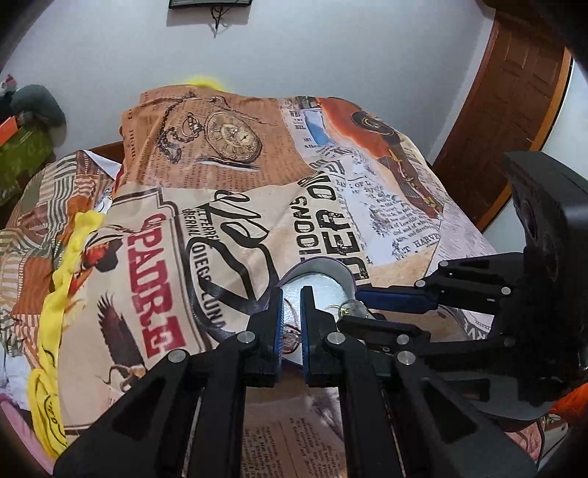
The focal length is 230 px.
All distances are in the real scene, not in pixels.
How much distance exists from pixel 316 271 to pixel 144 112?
0.429m

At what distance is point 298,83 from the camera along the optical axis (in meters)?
1.107

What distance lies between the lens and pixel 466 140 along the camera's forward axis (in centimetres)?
143.6

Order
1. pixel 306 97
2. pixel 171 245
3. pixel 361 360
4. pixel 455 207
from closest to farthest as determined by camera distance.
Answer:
pixel 361 360 → pixel 171 245 → pixel 455 207 → pixel 306 97

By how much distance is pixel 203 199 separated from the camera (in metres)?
0.338

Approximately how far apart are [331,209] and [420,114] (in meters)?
1.863

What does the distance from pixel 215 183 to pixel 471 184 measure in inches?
80.64

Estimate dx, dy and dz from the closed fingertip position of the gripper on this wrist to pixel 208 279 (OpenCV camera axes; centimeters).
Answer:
(-7.3, 0.1, 4.9)

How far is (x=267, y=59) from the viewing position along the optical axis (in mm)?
935

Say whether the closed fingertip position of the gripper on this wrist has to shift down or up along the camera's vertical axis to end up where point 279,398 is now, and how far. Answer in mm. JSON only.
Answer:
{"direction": "down", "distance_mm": 88}

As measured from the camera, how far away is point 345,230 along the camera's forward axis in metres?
0.261

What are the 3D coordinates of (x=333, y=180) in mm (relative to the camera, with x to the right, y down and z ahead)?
(56, -82, 317)

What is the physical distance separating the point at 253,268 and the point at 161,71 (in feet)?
4.080

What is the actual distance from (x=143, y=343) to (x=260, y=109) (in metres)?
0.599

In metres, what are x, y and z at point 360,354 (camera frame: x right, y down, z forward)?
(0.023, 0.041, 0.069)

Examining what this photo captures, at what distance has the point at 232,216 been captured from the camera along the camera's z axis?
0.266 metres

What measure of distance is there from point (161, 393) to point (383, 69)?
1704mm

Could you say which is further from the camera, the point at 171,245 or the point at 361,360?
the point at 171,245

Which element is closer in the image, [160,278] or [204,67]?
[160,278]

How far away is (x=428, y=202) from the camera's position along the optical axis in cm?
39.2

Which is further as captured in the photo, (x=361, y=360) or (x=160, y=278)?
(x=160, y=278)

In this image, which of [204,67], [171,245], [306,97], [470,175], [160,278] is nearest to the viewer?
[160,278]

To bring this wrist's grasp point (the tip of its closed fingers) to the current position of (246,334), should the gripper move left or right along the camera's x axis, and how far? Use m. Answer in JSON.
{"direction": "left", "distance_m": 0.018}

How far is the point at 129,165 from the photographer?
0.302 meters

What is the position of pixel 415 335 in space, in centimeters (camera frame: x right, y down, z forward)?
(6.6, 5.4, 10.3)

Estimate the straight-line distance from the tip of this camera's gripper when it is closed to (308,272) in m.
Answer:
0.065

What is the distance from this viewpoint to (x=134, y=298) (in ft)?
0.481
